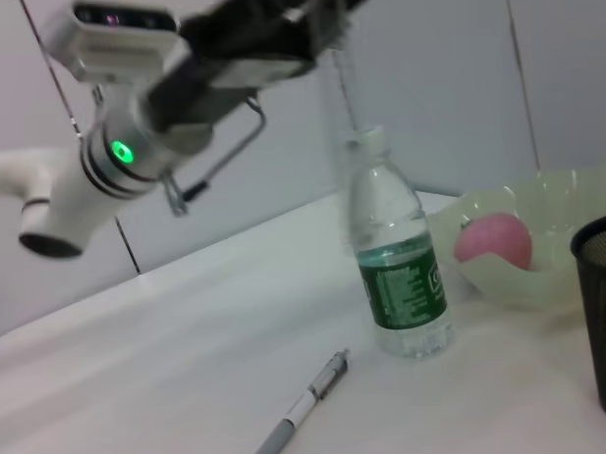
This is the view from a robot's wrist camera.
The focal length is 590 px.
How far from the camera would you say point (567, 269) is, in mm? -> 425
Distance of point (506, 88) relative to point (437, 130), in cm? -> 14.8
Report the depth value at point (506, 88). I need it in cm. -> 63.9
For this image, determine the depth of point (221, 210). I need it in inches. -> 36.1
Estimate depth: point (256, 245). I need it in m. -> 0.840
